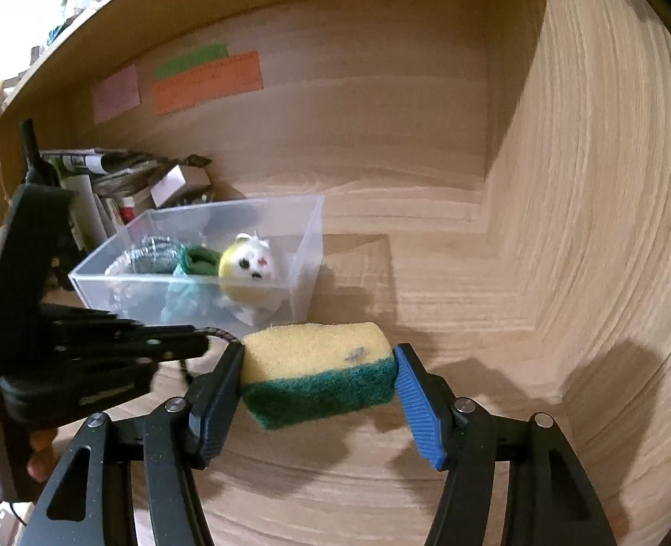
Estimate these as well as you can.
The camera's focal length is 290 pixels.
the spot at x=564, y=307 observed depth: 17.3 cm
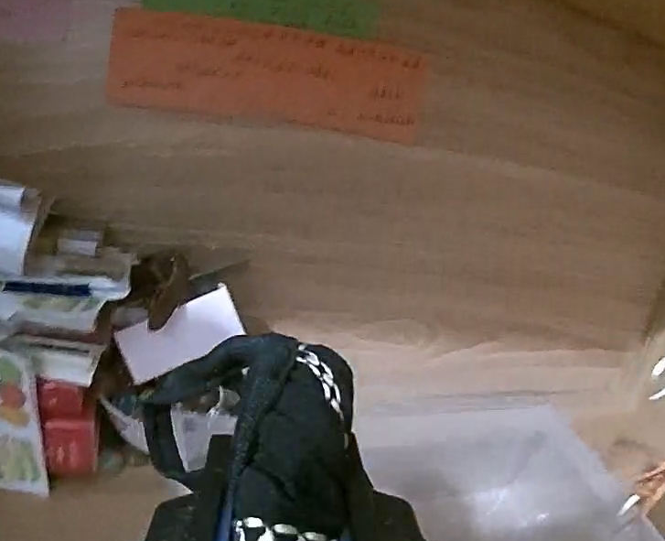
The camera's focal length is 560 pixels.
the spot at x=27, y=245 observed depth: 21.2 cm
